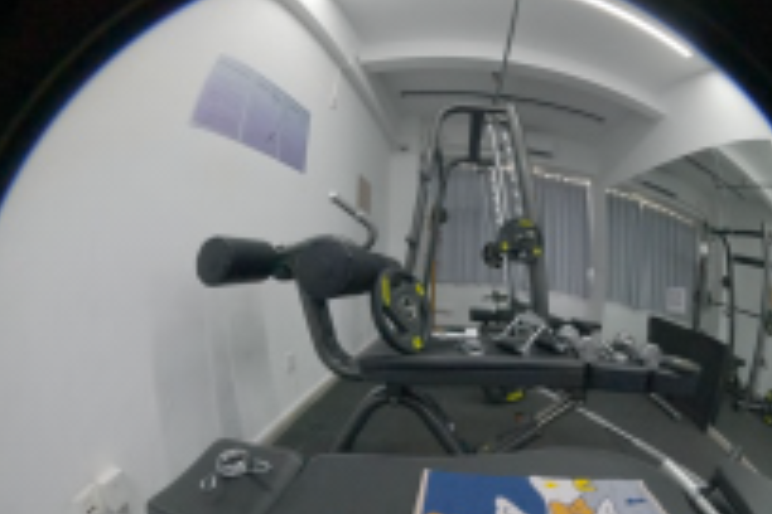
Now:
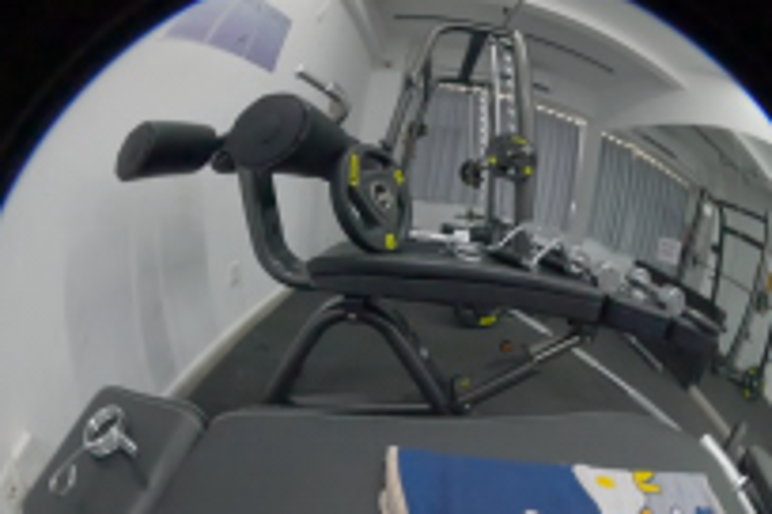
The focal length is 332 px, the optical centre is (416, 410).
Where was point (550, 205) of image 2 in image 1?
[570, 275]
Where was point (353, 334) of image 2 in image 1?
[395, 415]
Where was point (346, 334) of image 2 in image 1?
[389, 415]
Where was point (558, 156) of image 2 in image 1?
[570, 224]
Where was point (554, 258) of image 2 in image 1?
[546, 339]
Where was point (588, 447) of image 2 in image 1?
[535, 468]
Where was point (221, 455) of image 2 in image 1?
[319, 475]
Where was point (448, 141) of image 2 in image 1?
[469, 223]
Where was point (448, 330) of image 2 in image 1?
[479, 407]
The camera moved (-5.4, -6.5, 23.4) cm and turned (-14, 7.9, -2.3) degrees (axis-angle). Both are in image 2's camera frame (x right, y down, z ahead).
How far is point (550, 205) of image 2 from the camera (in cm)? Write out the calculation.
Match in image 1: (570, 275)
Lens distortion: too large to triangulate
Depth: about 363.7 cm
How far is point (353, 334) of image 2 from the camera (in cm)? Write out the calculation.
Match in image 1: (395, 415)
Lens distortion: small
Corrected for the turn = (395, 415) rotated by (14, -7.9, 2.3) degrees = (348, 330)
Disparity in x = 348 - 353 = -5 px, too small to triangulate
Depth: about 165.1 cm
